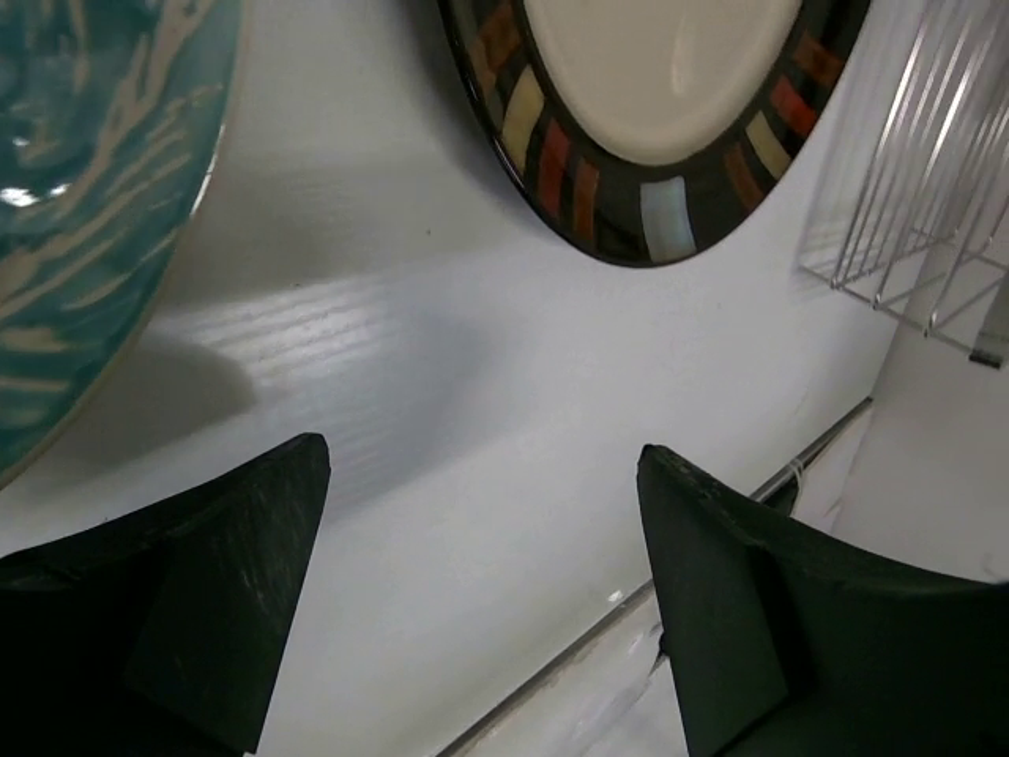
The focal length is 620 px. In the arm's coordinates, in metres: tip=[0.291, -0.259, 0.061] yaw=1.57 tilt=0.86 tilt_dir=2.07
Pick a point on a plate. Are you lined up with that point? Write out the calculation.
Plate: pixel (647, 122)
Where the gripper would land if it went straight down: (371, 387)
Gap right in the image: about 0.107 m
Gap up in the image: about 0.064 m
Image right, in the arm's axes = (cos(yaw), sin(yaw)) = (cos(1.57), sin(1.57)) = (0.001, 1.000)
Image up, in the arm's axes = (-sin(yaw), cos(yaw)) = (-1.000, 0.001)
Move = gap right * image right + gap up * image up = 0.107 * (0.001, 1.000) + 0.064 * (-1.000, 0.001) = (-0.064, 0.107) m
New position = tip + move = (0.291, -0.259) + (-0.064, 0.107) = (0.227, -0.152) m
Length of the move = sqrt((-0.064)^2 + 0.107^2) = 0.125 m
Lined up (within 0.02 m)? 0.125 >= 0.02, so no
